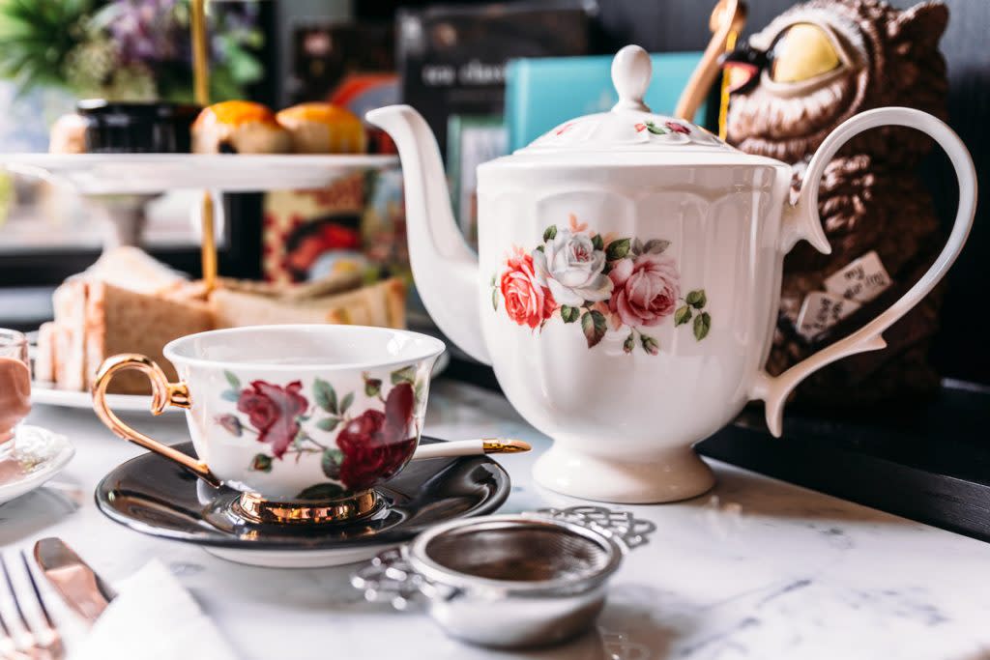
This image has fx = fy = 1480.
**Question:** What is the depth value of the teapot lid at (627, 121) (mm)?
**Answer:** It's roughly 589 millimeters from the lens.

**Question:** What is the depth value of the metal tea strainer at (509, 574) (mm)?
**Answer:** It's roughly 495 millimeters from the lens.

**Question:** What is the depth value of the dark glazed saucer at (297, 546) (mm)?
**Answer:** It's roughly 502 millimeters from the lens.

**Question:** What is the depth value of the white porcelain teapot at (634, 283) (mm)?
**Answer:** It's roughly 565 millimeters from the lens.

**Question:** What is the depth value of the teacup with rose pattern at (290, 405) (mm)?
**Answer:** It's roughly 525 millimeters from the lens.

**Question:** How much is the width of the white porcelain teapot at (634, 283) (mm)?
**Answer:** Looks like 209 millimeters.

